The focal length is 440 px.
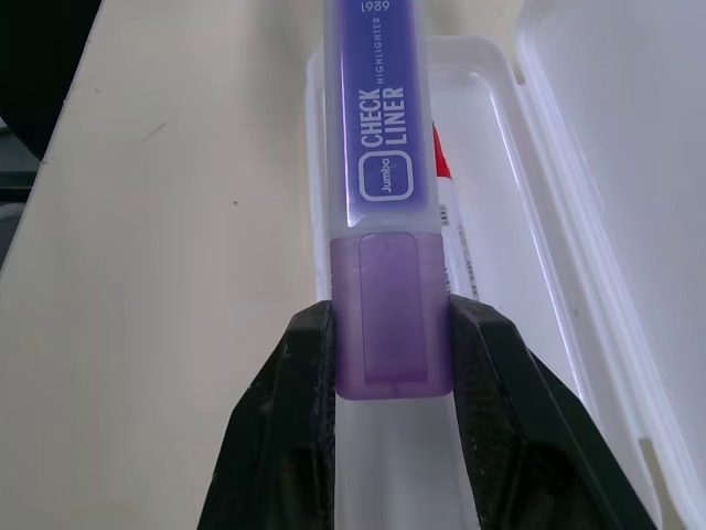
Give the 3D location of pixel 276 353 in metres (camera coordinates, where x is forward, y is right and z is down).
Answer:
(0.075, -0.012, 0.015)

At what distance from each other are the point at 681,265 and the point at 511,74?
0.357ft

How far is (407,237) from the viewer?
96 mm

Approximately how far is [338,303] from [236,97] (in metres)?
0.134

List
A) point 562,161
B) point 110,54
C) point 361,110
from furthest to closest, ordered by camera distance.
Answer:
point 110,54
point 562,161
point 361,110

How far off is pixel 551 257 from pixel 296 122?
0.384 ft

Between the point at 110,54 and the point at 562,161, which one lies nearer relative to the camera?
the point at 562,161

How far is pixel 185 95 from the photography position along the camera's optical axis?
0.191 m

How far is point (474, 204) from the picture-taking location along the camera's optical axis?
0.568 feet

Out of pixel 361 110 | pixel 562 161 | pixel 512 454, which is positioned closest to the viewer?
pixel 512 454

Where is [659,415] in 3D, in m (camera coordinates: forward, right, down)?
(0.128, 0.093, 0.044)

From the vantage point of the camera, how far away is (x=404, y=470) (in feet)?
0.439

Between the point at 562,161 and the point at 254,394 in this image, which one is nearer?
the point at 254,394

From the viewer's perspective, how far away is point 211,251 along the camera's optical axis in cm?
16.2

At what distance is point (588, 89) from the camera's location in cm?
15.4

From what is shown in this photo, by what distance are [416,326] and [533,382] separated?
3.0 centimetres

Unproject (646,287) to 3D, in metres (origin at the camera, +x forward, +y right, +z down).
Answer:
(0.133, 0.093, 0.006)

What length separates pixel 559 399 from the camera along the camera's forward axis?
0.064 meters

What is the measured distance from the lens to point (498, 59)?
0.197 m

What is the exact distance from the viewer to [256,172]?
176 mm

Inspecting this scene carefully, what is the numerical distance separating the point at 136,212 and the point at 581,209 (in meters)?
0.165

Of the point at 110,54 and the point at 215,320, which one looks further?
the point at 110,54

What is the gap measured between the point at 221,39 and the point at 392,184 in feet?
0.514
